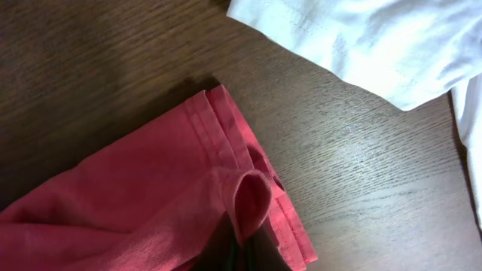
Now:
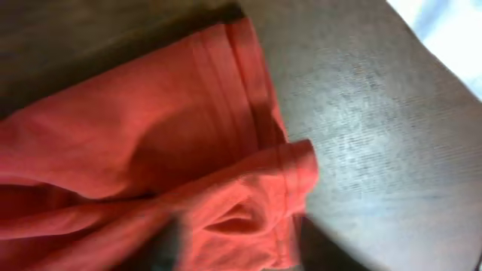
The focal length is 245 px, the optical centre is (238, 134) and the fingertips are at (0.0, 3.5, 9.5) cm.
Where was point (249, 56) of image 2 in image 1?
[223, 108]
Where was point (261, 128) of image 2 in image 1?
[240, 156]
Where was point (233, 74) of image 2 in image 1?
[214, 122]
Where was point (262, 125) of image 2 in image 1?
[240, 154]
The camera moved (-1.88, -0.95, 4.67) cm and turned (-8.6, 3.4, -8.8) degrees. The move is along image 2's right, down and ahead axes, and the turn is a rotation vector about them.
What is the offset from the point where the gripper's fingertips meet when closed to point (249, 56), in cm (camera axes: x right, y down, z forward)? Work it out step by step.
Same point in image 1: (223, 108)
Lens distortion: small
Without the rotation = (223, 108) rotated by (8.6, -3.4, 8.8) degrees = (215, 67)
Shift in x = 215 − 249 = -34 px
Pixels from centre = 215 − 238 = -23 px
Depth = (focal length × move right − pixels from centre × move ahead) ÷ shift = (245 × (-1.88) − (-23) × 4.67) ÷ (-34) = (-460.6 − (-107.41)) ÷ (-34) = -353.19 ÷ (-34) = 10.4 cm
Right of the camera = (x − centre x) × depth ÷ focal length = (249 − 238) × 10.4 ÷ 245 = 0.5 cm
Down from the camera = (y − centre y) × depth ÷ focal length = (56 − 134) × 10.4 ÷ 245 = -3.3 cm
From the fingertips = (right, down, depth) − fingertips = (0.5, -3.3, 10.4) − (0.0, 3.5, 9.5) = (0.5, -6.8, 0.9) cm
Between the fingers? no
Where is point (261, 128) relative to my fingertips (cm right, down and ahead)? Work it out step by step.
Same point in image 1: (240, 156)
Lens distortion: small
Without the rotation = (240, 156) rotated by (8.6, -3.4, 8.8) degrees = (225, 118)
Shift in x = 225 − 261 = -36 px
Pixels from centre = 225 − 238 = -13 px
Depth = (focal length × move right − pixels from centre × move ahead) ÷ shift = (245 × (-1.88) − (-13) × 4.67) ÷ (-36) = (-460.6 − (-60.71)) ÷ (-36) = -399.89 ÷ (-36) = 11.1 cm
Right of the camera = (x − centre x) × depth ÷ focal length = (261 − 238) × 11.1 ÷ 245 = 1.0 cm
Down from the camera = (y − centre y) × depth ÷ focal length = (128 − 134) × 11.1 ÷ 245 = -0.3 cm
From the fingertips = (right, down, depth) − fingertips = (1.0, -0.3, 11.1) − (0.0, 3.5, 9.5) = (1.0, -3.8, 1.6) cm
Between the fingers? no
